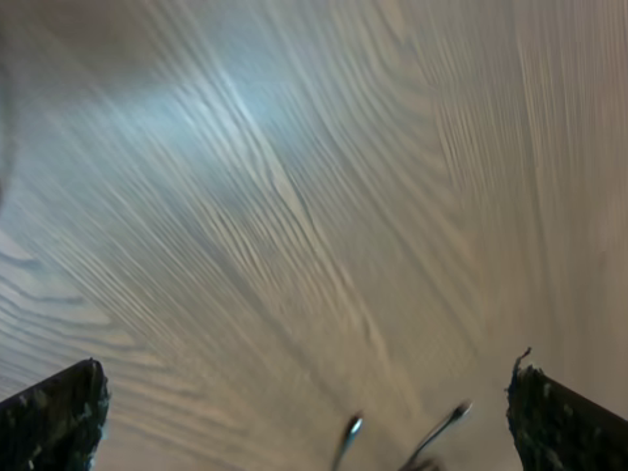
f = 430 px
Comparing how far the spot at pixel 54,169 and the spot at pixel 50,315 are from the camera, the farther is the spot at pixel 50,315.
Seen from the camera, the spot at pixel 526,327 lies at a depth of 54.3 cm.
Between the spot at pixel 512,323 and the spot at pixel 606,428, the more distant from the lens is the spot at pixel 512,323.
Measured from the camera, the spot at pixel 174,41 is 23.7 cm away.
